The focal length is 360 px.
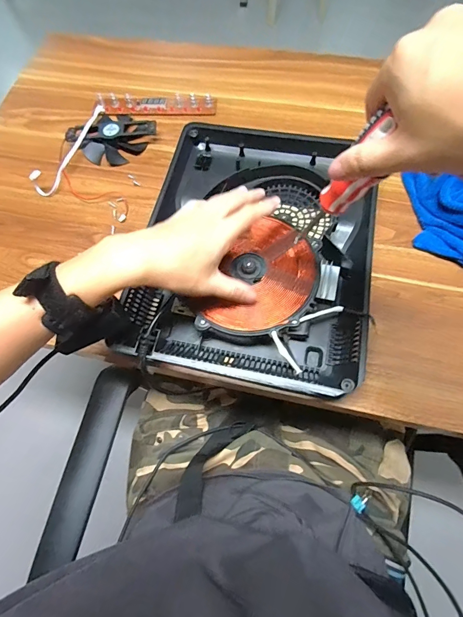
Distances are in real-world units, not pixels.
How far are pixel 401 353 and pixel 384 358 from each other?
21 millimetres

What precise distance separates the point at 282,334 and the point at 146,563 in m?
0.262

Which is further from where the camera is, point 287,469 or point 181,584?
point 287,469

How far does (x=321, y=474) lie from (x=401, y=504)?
0.129 m

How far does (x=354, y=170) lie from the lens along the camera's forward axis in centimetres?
22.6

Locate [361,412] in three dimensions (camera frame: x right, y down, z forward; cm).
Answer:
(14.5, 11.6, 40.1)

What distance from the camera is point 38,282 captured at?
0.932ft

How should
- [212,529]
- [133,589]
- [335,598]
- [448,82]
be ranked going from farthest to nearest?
[212,529]
[335,598]
[133,589]
[448,82]

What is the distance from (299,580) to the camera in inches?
13.79

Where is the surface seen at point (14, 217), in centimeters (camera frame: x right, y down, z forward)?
(-32.0, -13.4, 53.1)

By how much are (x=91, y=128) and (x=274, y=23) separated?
195.5 centimetres

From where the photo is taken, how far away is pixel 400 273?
18.26 inches

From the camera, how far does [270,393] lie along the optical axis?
0.420m

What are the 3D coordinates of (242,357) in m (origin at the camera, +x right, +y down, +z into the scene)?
(0.013, 0.056, 0.411)

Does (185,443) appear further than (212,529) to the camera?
Yes

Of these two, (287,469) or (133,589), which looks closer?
(133,589)

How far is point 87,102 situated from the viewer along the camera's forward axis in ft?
2.081

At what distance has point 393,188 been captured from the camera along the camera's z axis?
1.710 ft

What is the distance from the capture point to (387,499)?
19.53 inches

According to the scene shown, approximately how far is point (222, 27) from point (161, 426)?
7.819 ft

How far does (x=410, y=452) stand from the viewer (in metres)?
0.612

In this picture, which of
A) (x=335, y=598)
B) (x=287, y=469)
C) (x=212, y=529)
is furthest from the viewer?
(x=287, y=469)

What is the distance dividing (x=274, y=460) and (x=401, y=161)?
1.399ft
